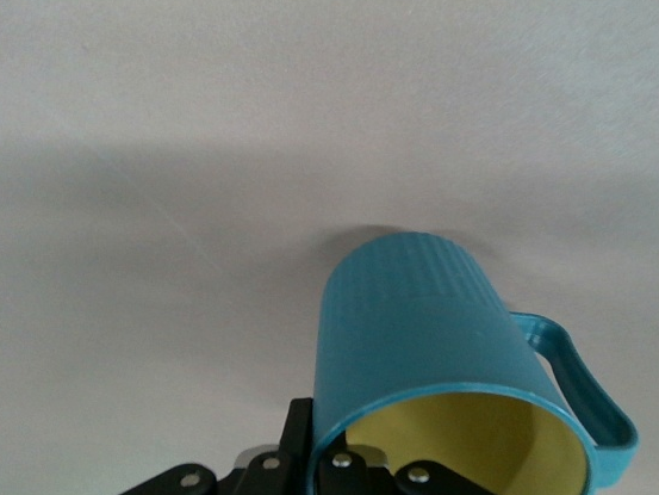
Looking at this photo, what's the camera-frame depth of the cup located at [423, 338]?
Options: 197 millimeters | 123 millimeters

123 millimeters

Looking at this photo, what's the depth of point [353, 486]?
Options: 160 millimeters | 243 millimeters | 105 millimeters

105 millimeters

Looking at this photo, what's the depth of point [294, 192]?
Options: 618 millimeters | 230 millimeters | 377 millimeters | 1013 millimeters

230 millimeters

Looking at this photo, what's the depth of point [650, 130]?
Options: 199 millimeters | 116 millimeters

199 millimeters

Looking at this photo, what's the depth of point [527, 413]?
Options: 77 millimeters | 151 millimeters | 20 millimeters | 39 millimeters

151 millimeters

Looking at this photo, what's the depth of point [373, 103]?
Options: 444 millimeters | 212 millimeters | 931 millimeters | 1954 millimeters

212 millimeters

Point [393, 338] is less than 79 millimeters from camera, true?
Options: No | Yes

No

